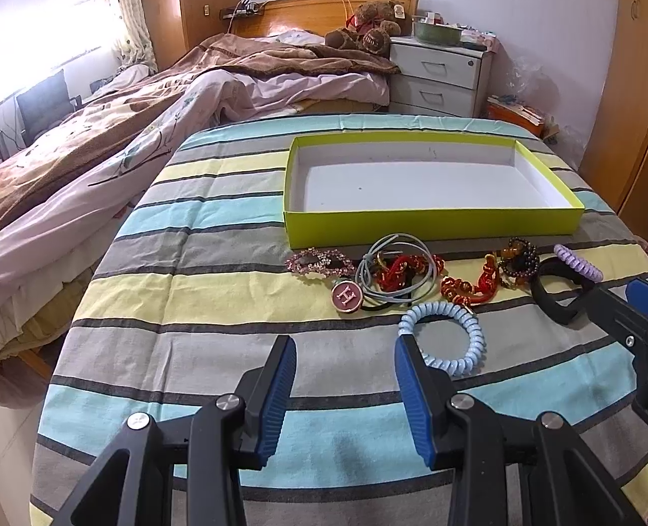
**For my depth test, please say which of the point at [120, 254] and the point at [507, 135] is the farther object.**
the point at [507, 135]

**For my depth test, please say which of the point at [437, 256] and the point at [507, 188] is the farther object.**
the point at [507, 188]

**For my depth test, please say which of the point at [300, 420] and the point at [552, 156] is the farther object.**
the point at [552, 156]

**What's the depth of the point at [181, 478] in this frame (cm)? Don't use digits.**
twelve centimetres

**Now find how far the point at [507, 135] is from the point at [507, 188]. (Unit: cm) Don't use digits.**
nineteen centimetres

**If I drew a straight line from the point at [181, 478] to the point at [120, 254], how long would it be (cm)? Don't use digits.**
twenty-one centimetres

